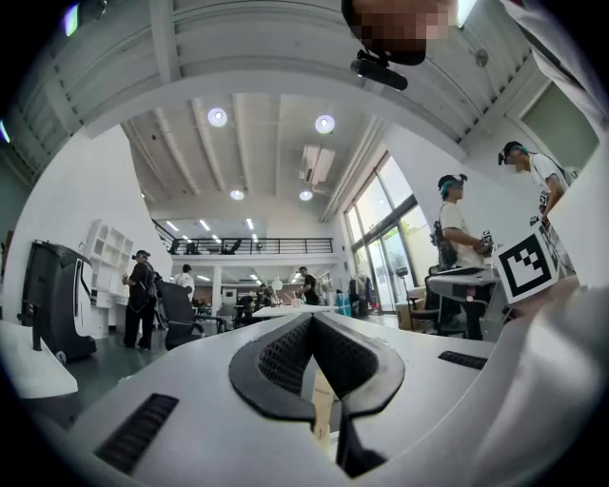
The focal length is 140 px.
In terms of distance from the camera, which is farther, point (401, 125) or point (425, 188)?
point (425, 188)

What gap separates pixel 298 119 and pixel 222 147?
112.38 inches

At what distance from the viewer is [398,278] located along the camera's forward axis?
333.8cm

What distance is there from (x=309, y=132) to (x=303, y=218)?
3528 mm

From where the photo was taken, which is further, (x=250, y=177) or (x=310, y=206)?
(x=310, y=206)

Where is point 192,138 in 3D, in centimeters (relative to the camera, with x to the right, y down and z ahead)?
(-386.2, -351.9, 343.5)

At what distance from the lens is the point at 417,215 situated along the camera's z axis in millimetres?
2771

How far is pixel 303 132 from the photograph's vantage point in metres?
3.916

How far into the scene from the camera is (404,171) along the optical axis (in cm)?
263.6

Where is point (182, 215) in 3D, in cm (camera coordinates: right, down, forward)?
(-552.8, -120.2, 513.0)

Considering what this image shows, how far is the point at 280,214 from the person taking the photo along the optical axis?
627.4 centimetres

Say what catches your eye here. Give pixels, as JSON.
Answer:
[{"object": "beige strip", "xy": [324, 406]}]

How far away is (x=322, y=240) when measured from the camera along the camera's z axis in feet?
21.211

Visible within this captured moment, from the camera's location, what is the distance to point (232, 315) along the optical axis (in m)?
2.851

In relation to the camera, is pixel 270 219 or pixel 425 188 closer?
pixel 425 188

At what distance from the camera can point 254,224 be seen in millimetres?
6257

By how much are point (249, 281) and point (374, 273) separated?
5099mm

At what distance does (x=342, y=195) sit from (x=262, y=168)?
3343mm
